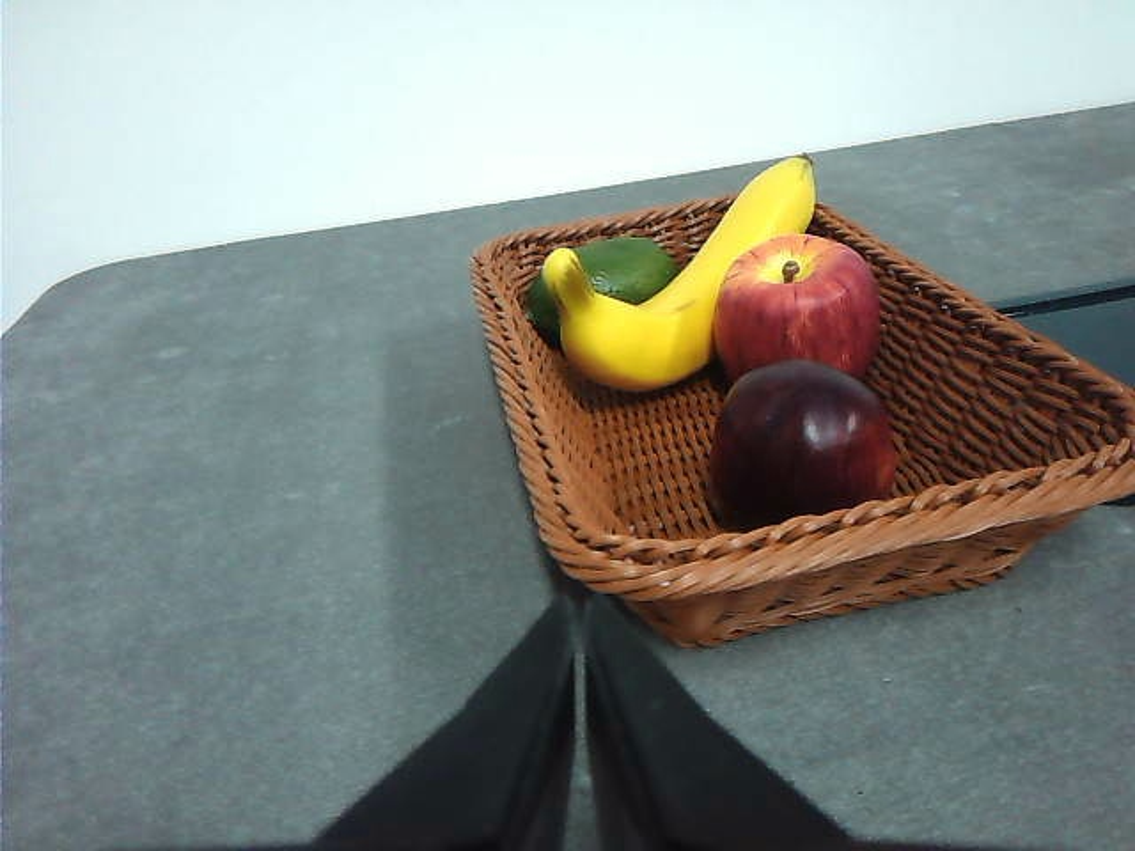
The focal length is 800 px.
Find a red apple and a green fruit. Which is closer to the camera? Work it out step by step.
Red apple: pixel (797, 305), depth ≈ 32.3 cm
Green fruit: pixel (612, 272), depth ≈ 40.6 cm
Depths: 32.3 < 40.6
Closer to the camera: red apple
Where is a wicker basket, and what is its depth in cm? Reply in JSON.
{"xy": [852, 548], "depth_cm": 21.6}
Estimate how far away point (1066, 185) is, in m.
0.61
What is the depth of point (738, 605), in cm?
24.2
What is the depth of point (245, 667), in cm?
28.0
